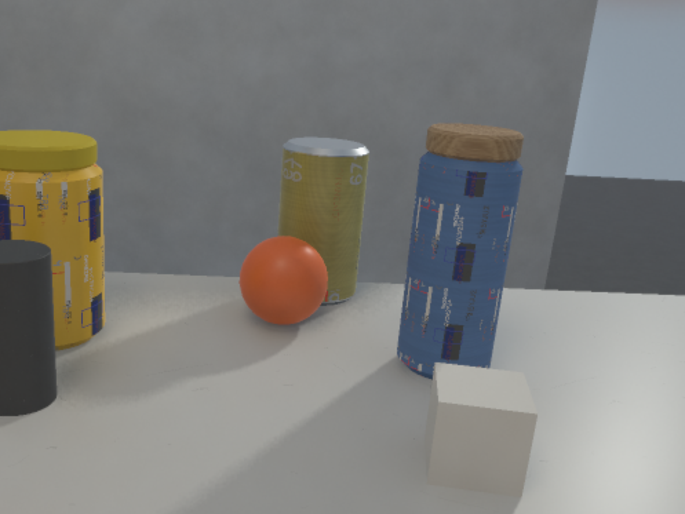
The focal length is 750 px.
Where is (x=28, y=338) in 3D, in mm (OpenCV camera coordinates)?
(-163, 42, 377)

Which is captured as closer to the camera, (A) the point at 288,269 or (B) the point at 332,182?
(A) the point at 288,269

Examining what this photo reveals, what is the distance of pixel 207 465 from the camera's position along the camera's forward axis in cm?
36.0

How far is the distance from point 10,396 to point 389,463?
0.658ft

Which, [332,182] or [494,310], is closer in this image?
[494,310]

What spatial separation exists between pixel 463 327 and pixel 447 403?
0.114 meters

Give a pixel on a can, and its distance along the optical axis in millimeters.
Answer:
(325, 206), 560 millimeters

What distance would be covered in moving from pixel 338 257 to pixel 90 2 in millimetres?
510

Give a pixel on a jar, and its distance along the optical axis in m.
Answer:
[50,211], 0.433 m

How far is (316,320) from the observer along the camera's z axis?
557 millimetres

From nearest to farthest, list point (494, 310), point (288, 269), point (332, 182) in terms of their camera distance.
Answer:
1. point (494, 310)
2. point (288, 269)
3. point (332, 182)

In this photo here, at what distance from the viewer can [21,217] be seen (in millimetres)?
429

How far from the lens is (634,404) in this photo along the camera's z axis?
0.471 meters

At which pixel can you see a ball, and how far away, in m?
(283,280), 0.507 m

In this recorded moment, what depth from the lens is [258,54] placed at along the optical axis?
0.911 metres

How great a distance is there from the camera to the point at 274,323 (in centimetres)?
53.1

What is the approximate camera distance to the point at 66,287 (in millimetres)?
452

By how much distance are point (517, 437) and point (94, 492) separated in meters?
0.196

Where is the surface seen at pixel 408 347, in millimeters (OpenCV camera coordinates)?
(41, 58, 478)

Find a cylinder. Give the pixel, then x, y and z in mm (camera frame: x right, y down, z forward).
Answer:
[11,325], at (-169, 35, 370)

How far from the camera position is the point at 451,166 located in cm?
43.7
